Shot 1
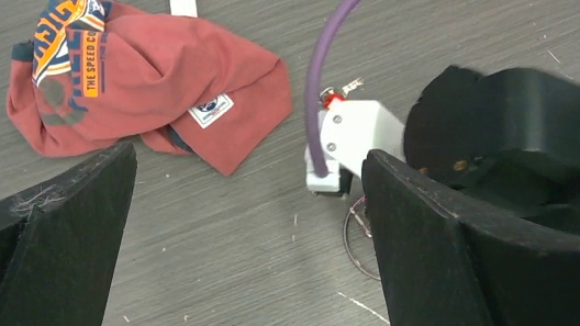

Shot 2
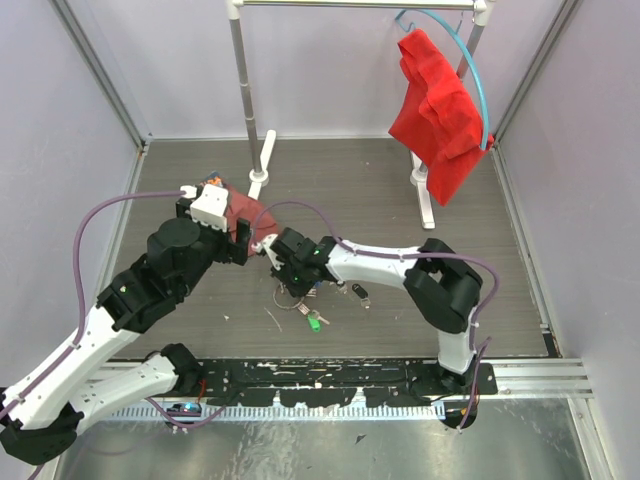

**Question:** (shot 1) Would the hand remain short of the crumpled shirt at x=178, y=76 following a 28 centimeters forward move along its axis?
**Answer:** Nope

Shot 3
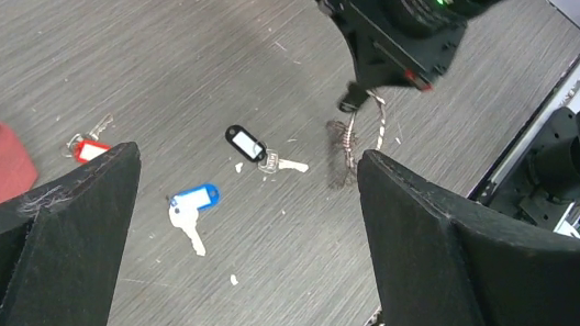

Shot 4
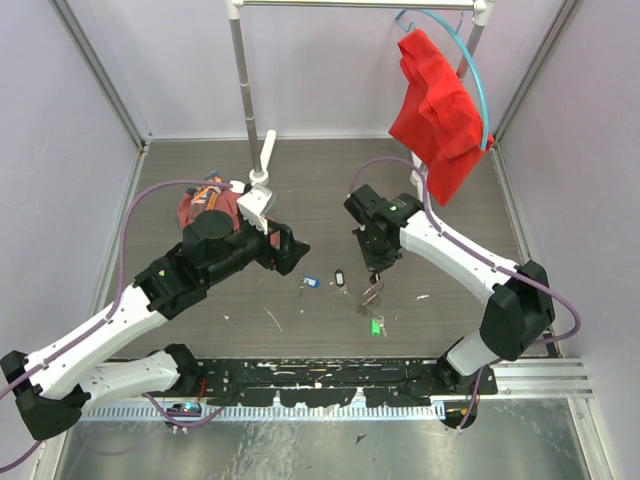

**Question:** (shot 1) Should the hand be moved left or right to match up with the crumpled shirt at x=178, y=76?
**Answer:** Left

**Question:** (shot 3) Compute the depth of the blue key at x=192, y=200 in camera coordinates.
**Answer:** 41.2 centimeters

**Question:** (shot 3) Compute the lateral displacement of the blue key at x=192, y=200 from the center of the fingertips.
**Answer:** Left by 5.7 centimeters

